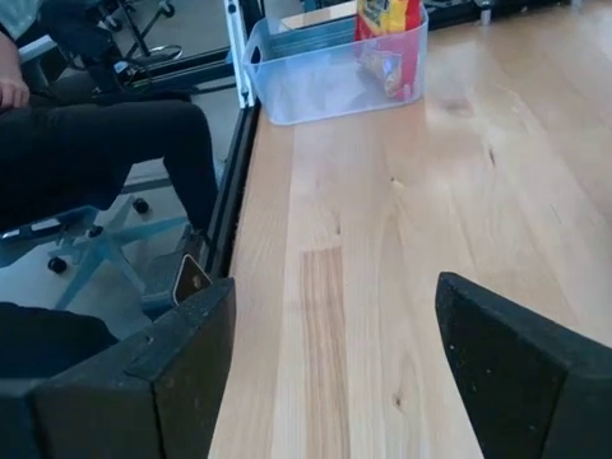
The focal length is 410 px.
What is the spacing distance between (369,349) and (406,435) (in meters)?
0.056

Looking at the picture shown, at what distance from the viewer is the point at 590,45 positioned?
0.448 m

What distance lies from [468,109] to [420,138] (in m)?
0.064

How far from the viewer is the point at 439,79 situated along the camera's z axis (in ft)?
1.559

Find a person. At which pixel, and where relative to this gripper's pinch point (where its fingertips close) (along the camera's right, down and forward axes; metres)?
[40, 140], offset (-0.603, -0.217, 0.787)

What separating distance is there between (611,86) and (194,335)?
0.471 meters

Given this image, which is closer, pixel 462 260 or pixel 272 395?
pixel 272 395

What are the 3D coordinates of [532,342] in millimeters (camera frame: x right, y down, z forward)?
(38, 19, 71)

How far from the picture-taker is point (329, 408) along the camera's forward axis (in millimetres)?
247

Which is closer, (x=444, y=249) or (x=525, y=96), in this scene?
(x=444, y=249)

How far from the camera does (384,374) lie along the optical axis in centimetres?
25.4

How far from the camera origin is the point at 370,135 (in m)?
0.433

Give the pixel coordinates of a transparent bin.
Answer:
[327, 74]

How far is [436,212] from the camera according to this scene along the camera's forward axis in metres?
0.337

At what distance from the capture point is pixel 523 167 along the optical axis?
34.8cm

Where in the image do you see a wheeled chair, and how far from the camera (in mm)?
[14,236], 1074 mm

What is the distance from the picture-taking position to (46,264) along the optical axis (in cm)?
164.3

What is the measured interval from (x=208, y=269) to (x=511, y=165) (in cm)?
27.2

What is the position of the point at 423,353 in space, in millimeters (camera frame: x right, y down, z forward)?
(73, 77, 257)
